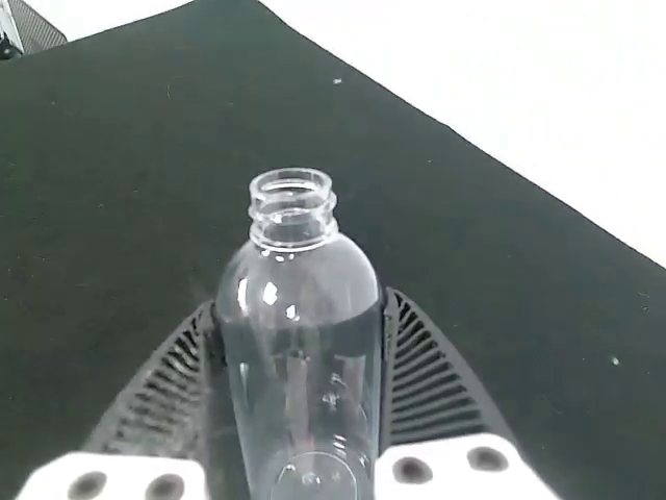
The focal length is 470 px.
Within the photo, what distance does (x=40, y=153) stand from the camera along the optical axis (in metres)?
0.329

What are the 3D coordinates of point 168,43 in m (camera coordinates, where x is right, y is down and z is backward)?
(-0.142, -0.181, -0.423)

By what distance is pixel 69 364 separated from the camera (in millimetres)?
243

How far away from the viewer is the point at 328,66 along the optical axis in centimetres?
42.4

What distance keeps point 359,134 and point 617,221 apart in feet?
0.678

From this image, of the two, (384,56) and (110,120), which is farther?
(384,56)

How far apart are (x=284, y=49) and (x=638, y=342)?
361mm

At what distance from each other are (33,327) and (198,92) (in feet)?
0.723

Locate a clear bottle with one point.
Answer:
[297,314]

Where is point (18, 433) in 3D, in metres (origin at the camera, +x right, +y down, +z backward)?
(-0.145, 0.088, -0.221)

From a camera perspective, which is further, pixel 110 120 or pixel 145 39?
pixel 145 39

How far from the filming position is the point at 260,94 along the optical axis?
0.391m

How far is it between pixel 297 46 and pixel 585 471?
0.394 m

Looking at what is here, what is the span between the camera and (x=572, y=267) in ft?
1.031

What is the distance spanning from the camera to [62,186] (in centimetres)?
31.3

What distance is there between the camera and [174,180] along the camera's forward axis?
0.325 meters

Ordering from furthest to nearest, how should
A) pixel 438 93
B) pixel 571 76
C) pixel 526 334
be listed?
pixel 438 93 > pixel 571 76 > pixel 526 334

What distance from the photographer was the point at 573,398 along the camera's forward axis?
0.853 feet
